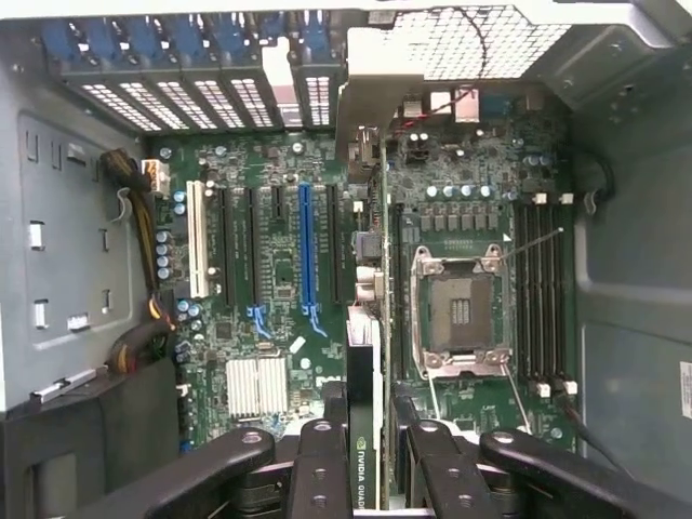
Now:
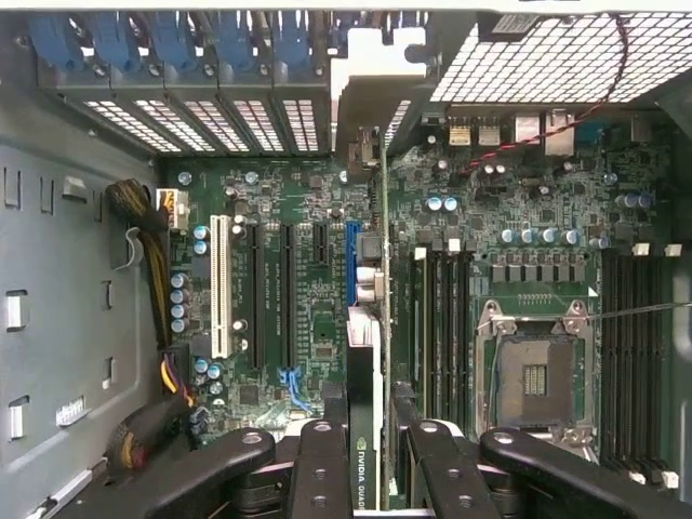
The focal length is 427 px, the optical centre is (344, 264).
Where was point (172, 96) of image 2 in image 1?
[148, 80]
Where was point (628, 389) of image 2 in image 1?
[539, 317]
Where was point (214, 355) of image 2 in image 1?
[193, 295]
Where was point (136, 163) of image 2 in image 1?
[125, 139]
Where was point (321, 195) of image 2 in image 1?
[278, 163]
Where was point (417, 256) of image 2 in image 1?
[355, 209]
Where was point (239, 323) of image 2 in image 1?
[213, 269]
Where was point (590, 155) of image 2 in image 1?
[501, 124]
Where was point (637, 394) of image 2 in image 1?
[545, 320]
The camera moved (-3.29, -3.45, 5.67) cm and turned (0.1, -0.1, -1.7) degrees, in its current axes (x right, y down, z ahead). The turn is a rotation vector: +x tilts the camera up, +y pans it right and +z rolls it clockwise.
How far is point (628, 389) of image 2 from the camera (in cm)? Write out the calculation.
Same point in image 1: (539, 317)
Lens distortion: small
Without the rotation = (539, 317) rotated by (-0.1, 0.1, 1.7) degrees = (538, 324)
Shift in x = 538 - 628 = -90 px
Pixels from centre = 538 - 344 = 194 px
Depth = (focal length * move right - pixels from centre * move ahead) / shift = (427 * (-3.29) - 194 * 5.67) / (-90) = (-1404.83 - 1099.98) / (-90) = -2504.81 / (-90) = 27.8 cm
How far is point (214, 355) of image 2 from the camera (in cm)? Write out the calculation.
Same point in image 1: (193, 295)
Lens distortion: small
Without the rotation = (193, 295) rotated by (-0.1, 0.1, 1.7) degrees = (193, 291)
Shift in y = 291 - 355 = -64 px
Pixels from centre = 291 - 264 = 27 px
Depth = (focal length * move down - pixels from centre * move ahead) / shift = (427 * (-3.45) - 27 * 5.67) / (-64) = (-1473.15 - 153.09) / (-64) = -1626.24 / (-64) = 25.4 cm
